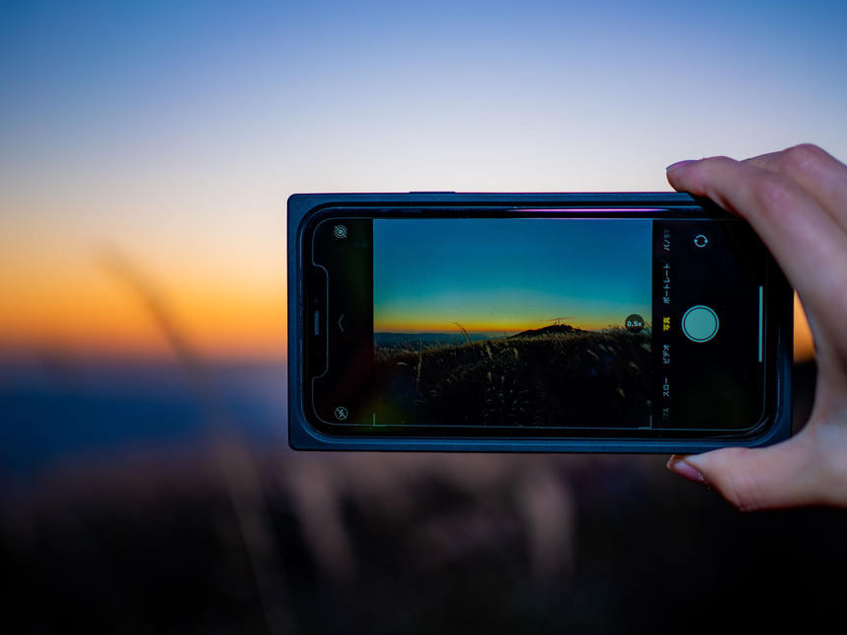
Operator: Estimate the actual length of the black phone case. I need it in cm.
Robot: 15.5 cm
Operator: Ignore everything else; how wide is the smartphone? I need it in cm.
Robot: 8.0 cm
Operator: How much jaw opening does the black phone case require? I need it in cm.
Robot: 7.8 cm
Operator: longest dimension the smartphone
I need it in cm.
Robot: 15.4 cm
